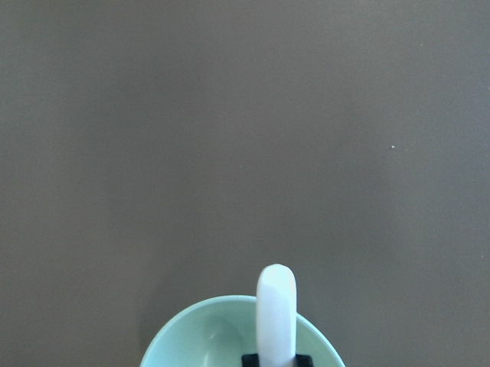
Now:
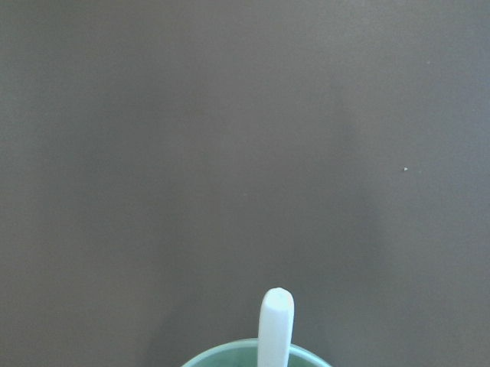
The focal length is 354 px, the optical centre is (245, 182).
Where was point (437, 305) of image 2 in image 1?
[414, 274]
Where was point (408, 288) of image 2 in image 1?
[388, 258]
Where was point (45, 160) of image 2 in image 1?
[58, 128]
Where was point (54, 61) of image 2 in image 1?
[68, 35]
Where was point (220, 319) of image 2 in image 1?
[214, 279]
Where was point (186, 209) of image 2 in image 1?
[186, 178]
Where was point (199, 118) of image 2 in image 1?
[202, 92]
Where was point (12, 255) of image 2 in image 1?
[27, 215]
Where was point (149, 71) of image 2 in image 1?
[157, 46]
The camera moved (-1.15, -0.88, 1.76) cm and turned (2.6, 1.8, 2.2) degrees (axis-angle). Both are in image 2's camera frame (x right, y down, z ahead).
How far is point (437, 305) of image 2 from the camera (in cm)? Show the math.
Match in image 1: (414, 274)
Lens distortion: small
Without the rotation = (414, 274) rotated by (-2.6, -1.8, -2.2) degrees = (406, 284)
Parallax in x = 406 - 437 = -31 px
Pixels from centre = 406 - 245 = 161 px
Depth = (focal length * move right - pixels from centre * move ahead) / parallax = (354 * (-1.15) - 161 * 1.76) / (-31) = (-407.1 - 283.36) / (-31) = -690.46 / (-31) = 22.3 cm
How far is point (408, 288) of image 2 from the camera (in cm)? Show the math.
Match in image 1: (388, 258)
Lens distortion: small
Without the rotation = (388, 258) rotated by (-2.6, -1.8, -2.2) degrees = (380, 269)
Parallax in x = 380 - 408 = -28 px
Pixels from centre = 380 - 245 = 135 px
Depth = (focal length * move right - pixels from centre * move ahead) / parallax = (354 * (-1.15) - 135 * 1.76) / (-28) = (-407.1 - 237.6) / (-28) = -644.7 / (-28) = 23.0 cm
